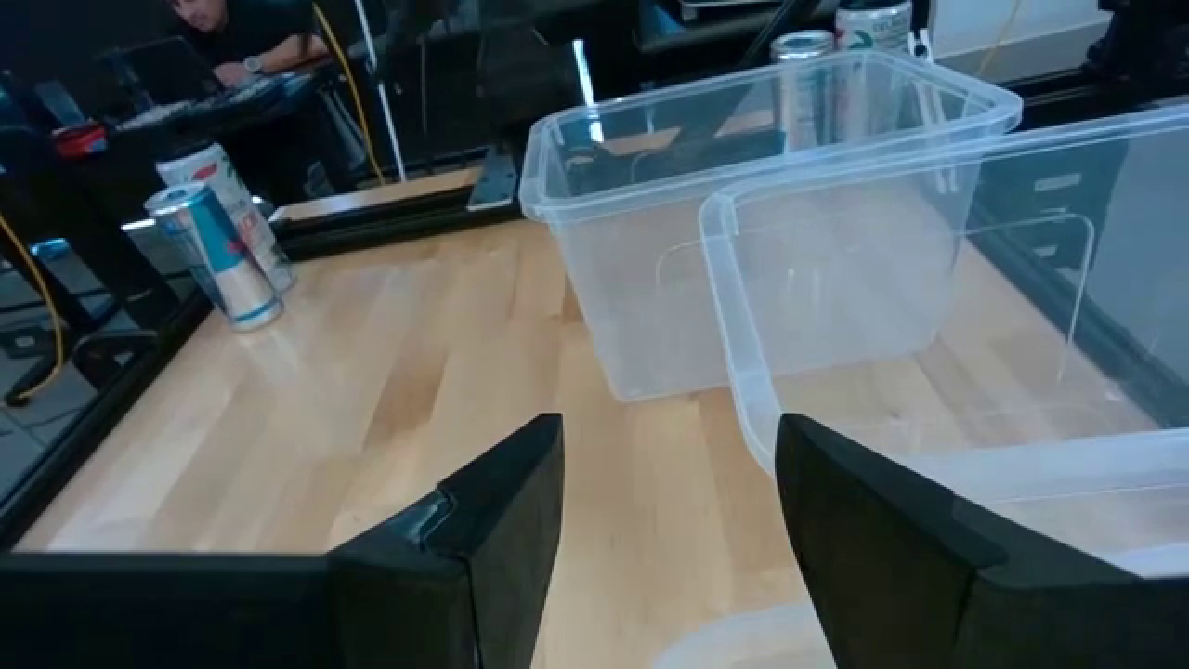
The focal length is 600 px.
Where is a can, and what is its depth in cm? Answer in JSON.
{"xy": [188, 212], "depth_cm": 51.2}
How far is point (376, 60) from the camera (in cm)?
88.4
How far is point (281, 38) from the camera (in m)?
2.18
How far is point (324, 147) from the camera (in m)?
2.27
